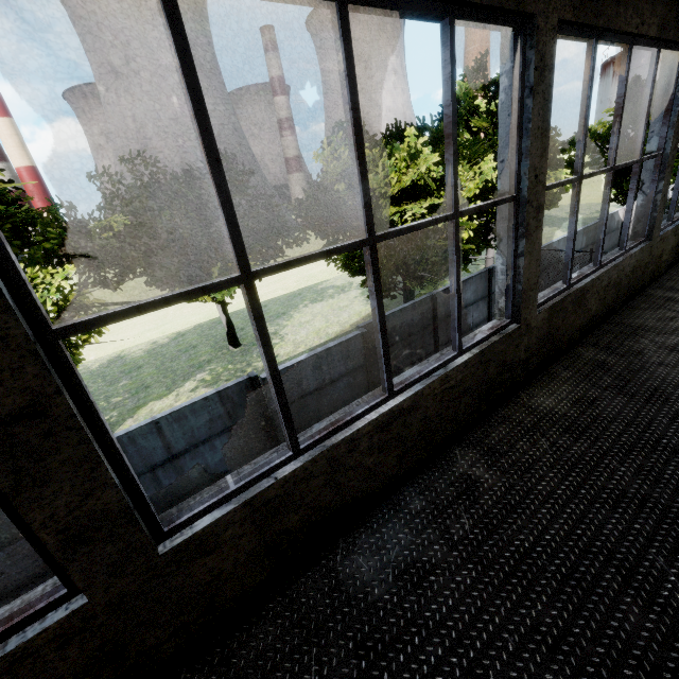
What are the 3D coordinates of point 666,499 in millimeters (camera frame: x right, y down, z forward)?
(2542, 1240, 2637)

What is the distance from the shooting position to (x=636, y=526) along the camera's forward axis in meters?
2.49

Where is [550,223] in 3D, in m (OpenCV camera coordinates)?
(21.89, -12.07, 35.28)

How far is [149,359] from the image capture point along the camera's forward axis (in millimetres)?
19422

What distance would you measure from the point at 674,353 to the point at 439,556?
4.16 meters

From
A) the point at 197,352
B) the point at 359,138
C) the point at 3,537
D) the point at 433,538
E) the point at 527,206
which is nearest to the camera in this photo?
the point at 359,138

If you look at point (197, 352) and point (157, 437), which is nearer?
point (157, 437)

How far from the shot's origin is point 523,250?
3.39 meters

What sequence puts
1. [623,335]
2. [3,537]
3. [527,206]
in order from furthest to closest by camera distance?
[3,537] → [623,335] → [527,206]

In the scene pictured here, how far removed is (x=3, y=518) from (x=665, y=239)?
12.1m

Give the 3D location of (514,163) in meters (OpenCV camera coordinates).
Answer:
(1.60, -1.61, 3.11)

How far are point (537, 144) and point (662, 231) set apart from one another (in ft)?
16.4

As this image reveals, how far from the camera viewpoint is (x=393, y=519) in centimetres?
287

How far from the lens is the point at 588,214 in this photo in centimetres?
3597

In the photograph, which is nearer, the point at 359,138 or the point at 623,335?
the point at 359,138

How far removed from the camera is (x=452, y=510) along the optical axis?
9.35 feet

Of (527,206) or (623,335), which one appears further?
(623,335)

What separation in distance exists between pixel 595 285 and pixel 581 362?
1.14 meters

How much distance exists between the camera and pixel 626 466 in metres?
2.96

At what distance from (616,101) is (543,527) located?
191 inches

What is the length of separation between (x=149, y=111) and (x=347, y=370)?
67871mm

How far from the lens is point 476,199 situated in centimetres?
995

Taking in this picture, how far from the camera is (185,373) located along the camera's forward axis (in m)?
16.8
